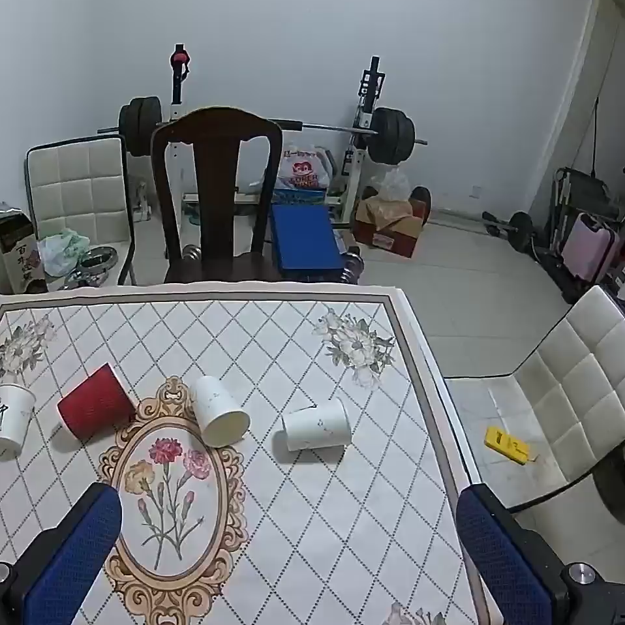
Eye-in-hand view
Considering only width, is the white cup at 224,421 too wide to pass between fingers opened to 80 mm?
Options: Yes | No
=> No
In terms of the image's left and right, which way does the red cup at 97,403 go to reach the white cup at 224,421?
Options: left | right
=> right
